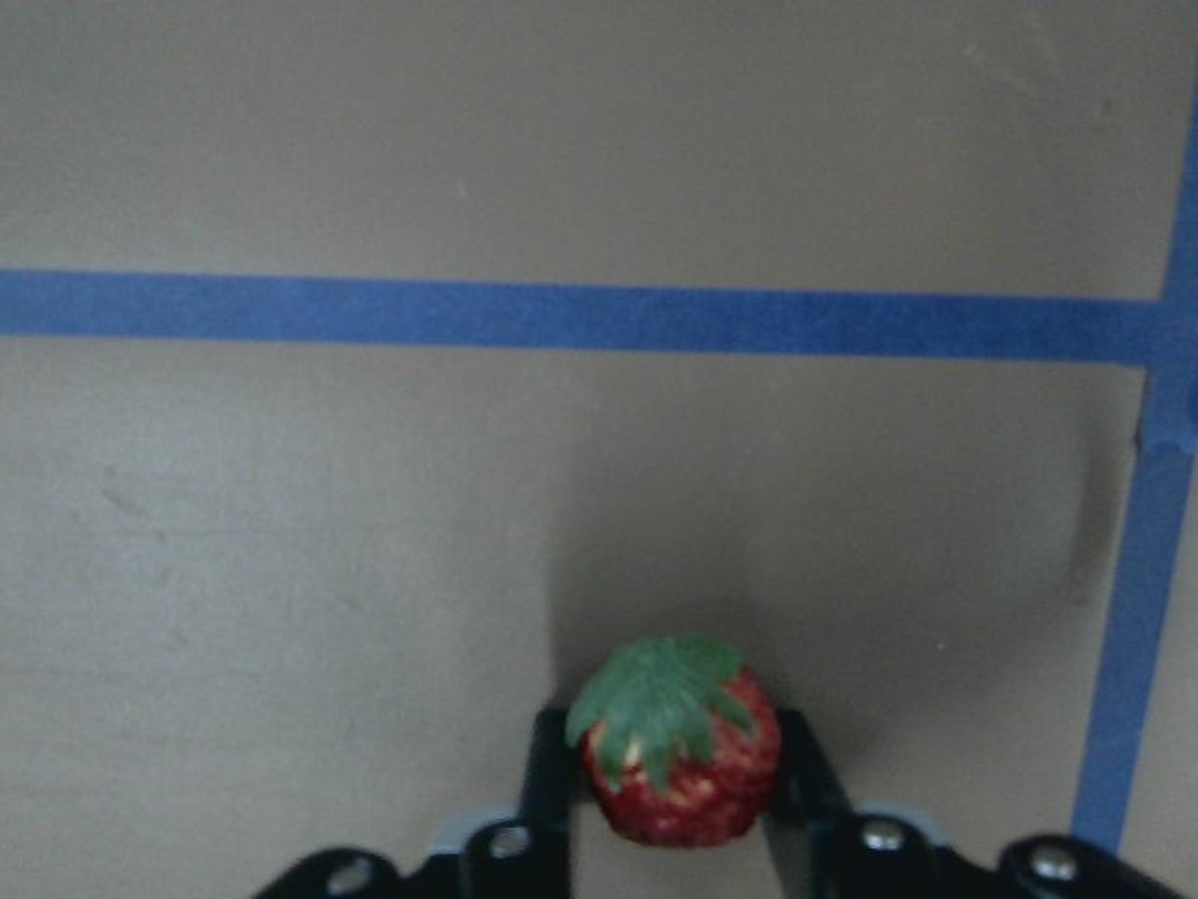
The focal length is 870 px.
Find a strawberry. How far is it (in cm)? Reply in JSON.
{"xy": [676, 725], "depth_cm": 12.7}
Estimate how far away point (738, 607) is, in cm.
14.6
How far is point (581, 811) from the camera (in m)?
0.155
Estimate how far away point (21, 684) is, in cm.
14.9
